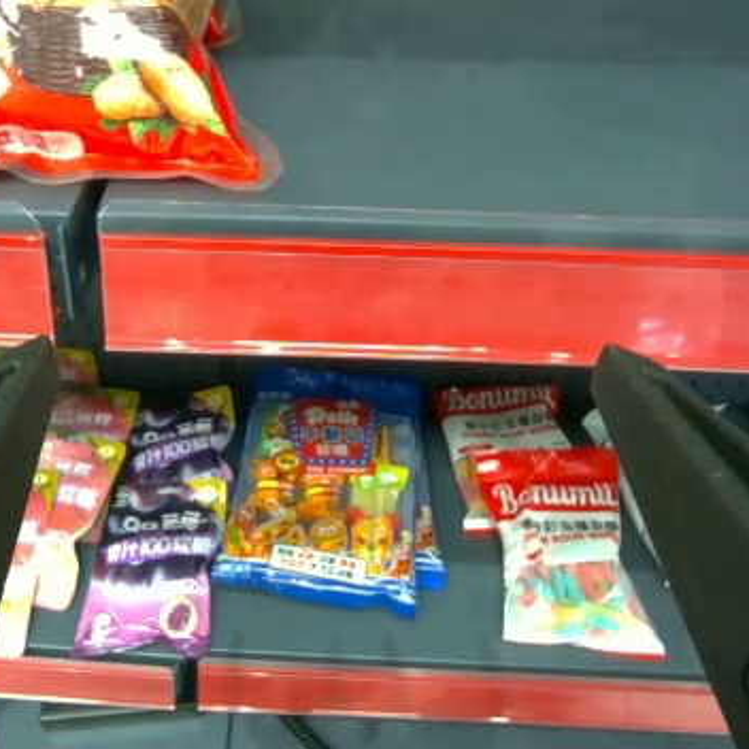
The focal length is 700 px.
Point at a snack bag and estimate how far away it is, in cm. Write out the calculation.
Pixel: (147, 603)
Opposite edges: (141, 646), (159, 483)
Apparent size = √((159 - 141)² + (646 - 483)²) = 164 px
True size ≈ 11.3 cm
Distance from the camera = focal length × true size / apparent size = 700 × 11.3 / 164 = 48.2 cm
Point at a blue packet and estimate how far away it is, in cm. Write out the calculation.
Pixel: (318, 535)
Opposite edges: (241, 473), (416, 499)
Apparent size = √((416 - 241)² + (499 - 473)²) = 177 px
True size ≈ 12.5 cm
Distance from the camera = focal length × true size / apparent size = 700 × 12.5 / 177 = 49.4 cm
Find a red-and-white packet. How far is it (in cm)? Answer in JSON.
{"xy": [494, 415], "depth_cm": 55.0}
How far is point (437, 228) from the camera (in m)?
0.238
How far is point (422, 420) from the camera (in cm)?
55.5
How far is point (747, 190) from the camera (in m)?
0.255
